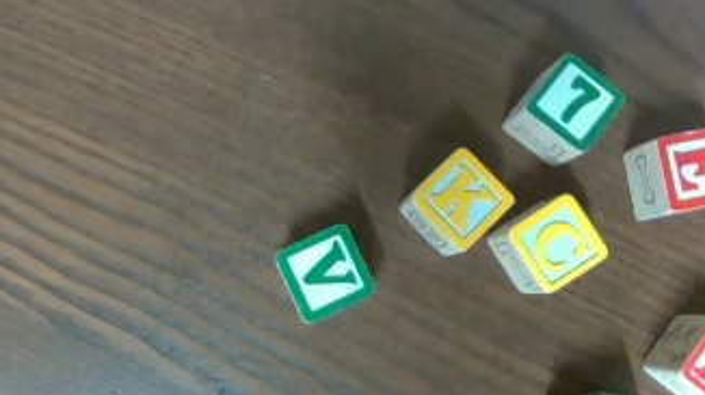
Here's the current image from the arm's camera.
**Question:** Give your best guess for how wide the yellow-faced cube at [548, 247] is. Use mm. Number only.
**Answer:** 37

